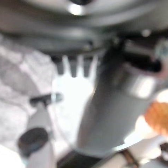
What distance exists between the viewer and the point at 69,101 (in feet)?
0.702

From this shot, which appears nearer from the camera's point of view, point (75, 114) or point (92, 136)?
point (92, 136)

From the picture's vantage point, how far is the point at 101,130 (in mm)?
60

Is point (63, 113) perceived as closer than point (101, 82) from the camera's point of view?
No

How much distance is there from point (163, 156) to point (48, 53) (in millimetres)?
233

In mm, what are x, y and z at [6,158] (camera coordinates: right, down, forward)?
(-461, 442, 600)

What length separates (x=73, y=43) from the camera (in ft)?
0.211

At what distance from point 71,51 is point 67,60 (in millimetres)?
83

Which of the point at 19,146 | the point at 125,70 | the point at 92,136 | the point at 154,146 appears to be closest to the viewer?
the point at 125,70

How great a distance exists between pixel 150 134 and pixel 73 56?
1.284 ft

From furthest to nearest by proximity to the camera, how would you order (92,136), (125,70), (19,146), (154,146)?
(154,146) > (19,146) > (92,136) > (125,70)

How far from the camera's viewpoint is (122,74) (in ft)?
0.148

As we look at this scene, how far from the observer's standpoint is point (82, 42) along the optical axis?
0.210ft

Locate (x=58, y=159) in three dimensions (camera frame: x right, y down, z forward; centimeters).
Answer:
(-18.8, 56.0, 75.9)

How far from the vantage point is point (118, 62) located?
0.156 ft

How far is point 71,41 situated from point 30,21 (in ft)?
0.073

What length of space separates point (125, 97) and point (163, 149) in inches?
7.97

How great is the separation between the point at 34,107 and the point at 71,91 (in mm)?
307

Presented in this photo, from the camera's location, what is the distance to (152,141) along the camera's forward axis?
1.870ft

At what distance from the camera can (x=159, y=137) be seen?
57.0cm

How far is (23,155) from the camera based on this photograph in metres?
0.215

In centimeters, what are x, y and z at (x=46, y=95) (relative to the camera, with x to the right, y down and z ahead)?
(-18.7, 5.9, 52.4)

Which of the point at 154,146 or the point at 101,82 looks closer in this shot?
the point at 101,82
